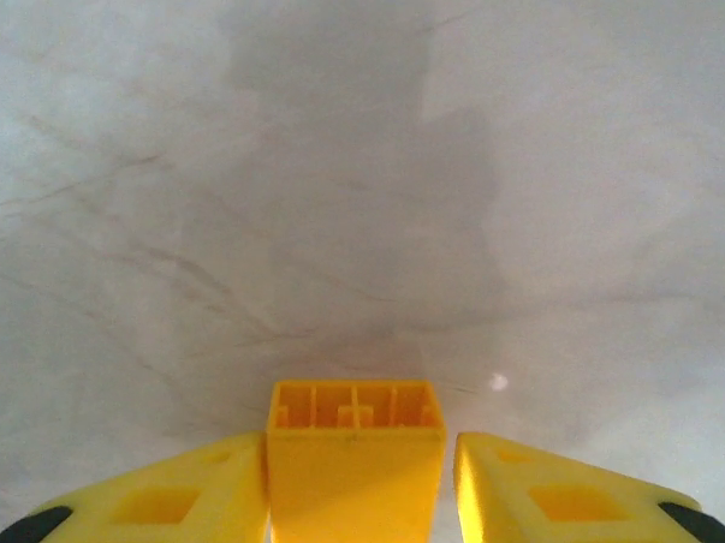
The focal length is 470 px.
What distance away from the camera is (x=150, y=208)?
0.078 metres

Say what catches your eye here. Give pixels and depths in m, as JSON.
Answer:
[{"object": "yellow-orange lego", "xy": [355, 469], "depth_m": 0.082}]

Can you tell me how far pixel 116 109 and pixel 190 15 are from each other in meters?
0.018

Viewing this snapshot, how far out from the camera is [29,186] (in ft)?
0.248

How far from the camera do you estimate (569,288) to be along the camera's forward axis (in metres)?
0.089

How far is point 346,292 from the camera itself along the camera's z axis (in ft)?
0.285

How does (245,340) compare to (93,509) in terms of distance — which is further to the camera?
(245,340)

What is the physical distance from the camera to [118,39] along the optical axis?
2.70 inches

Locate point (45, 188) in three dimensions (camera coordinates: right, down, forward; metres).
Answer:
(-0.052, -0.014, 0.076)

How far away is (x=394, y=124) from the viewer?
0.076 meters

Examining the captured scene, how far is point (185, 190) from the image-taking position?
7.8cm

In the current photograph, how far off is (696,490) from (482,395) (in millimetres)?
65

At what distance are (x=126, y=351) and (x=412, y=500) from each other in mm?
60

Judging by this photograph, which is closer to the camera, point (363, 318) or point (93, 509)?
point (93, 509)

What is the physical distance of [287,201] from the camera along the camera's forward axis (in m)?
0.080

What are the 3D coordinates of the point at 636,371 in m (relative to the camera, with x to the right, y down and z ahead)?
(0.058, 0.021, 0.098)
